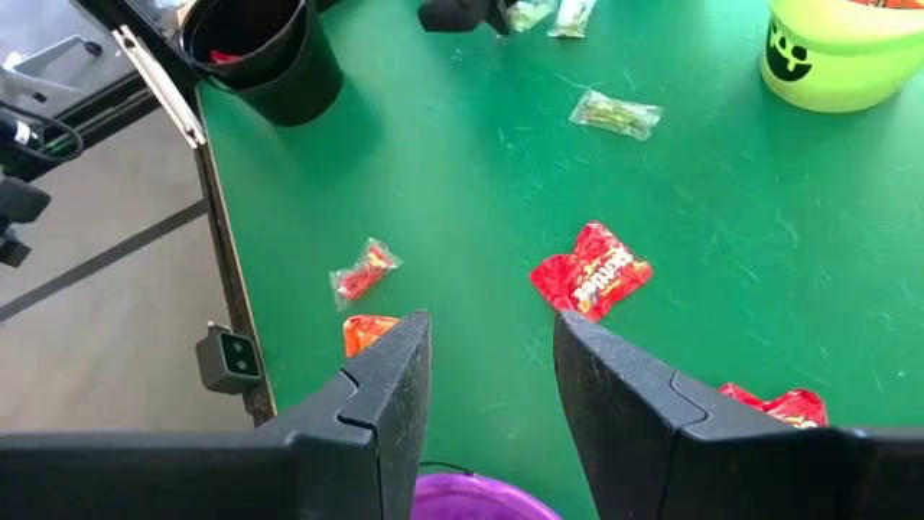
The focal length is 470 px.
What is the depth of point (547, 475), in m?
0.346
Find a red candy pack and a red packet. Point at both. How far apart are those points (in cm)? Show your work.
Red candy pack: at (582, 280), depth ≈ 38.7 cm
Red packet: at (797, 406), depth ≈ 31.5 cm
Difference in the image plane ≈ 15.2 cm
Depth difference = 38.7 − 31.5 = 7.2 cm
Straight-line distance = √(difference in the image plane² + depth difference²) = √(15.2² + 7.2²) = 16.8 cm
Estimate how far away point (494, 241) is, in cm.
43.2
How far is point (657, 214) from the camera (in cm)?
40.4
